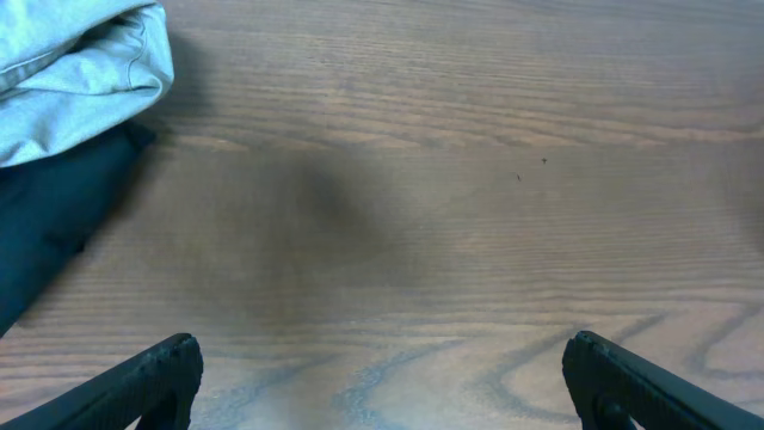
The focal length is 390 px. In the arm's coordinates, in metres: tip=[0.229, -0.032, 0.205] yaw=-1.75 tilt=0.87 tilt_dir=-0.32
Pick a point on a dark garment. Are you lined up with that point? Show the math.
Dark garment: at (62, 189)
Going straight down, the gripper lands at: (334, 371)
Gap right in the image: about -0.178 m
Gap up in the image: about 0.099 m
Image right, in the arm's axes = (cos(yaw), sin(yaw)) = (cos(-1.75), sin(-1.75)) = (-0.178, -0.984)
Image up, in the arm's axes = (-sin(yaw), cos(yaw)) = (0.984, -0.178)
Move = gap right * image right + gap up * image up = -0.178 * (-0.178, -0.984) + 0.099 * (0.984, -0.178) = (0.129, 0.158) m
Target = tip + move = (0.229, -0.032) + (0.129, 0.158) = (0.358, 0.126) m
Length of the move = sqrt(0.129^2 + 0.158^2) = 0.204 m
Lined up (within 0.02 m)? 0.204 >= 0.02, so no
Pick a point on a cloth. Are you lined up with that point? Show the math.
Cloth: at (86, 59)
Going straight down, the gripper lands at: (334, 371)
Gap right in the image: about -0.167 m
Gap up in the image: about 0.169 m
Image right, in the arm's axes = (cos(yaw), sin(yaw)) = (cos(-1.75), sin(-1.75)) = (-0.178, -0.984)
Image up, in the arm's axes = (-sin(yaw), cos(yaw)) = (0.984, -0.178)
Move = gap right * image right + gap up * image up = -0.167 * (-0.178, -0.984) + 0.169 * (0.984, -0.178) = (0.196, 0.134) m
Target = tip + move = (0.229, -0.032) + (0.196, 0.134) = (0.425, 0.102) m
Length of the move = sqrt(0.196^2 + 0.134^2) = 0.237 m
Lined up (within 0.02 m)? 0.237 >= 0.02, so no
